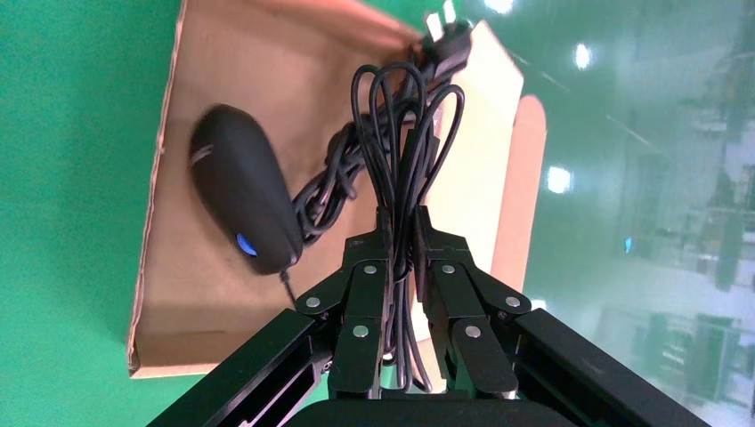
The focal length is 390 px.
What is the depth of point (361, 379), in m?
0.08
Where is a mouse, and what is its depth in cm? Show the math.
Position in the image: (237, 175)
Edges: (209, 109), (276, 272)
Size in the image = sqrt((276 - 209)^2 + (272 - 109)^2) = 176 px
True size: about 11.2 cm
Depth = focal length * true size / size in the image = 390 * 11.2 / 176 = 24.8 cm
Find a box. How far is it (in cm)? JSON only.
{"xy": [268, 55], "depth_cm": 27.1}
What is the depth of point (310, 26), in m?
0.28
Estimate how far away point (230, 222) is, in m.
0.24
